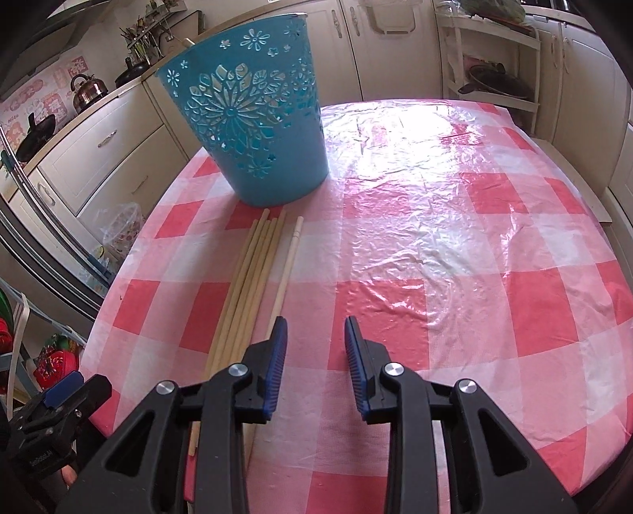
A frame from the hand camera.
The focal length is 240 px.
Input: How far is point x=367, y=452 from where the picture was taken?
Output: 3.6 in
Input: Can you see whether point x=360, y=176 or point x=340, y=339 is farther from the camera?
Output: point x=360, y=176
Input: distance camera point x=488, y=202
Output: 6.4 in
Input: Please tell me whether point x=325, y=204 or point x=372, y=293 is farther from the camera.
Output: point x=325, y=204
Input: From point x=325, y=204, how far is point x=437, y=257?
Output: 4.1 in
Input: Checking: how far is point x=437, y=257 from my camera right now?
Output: 5.8 in
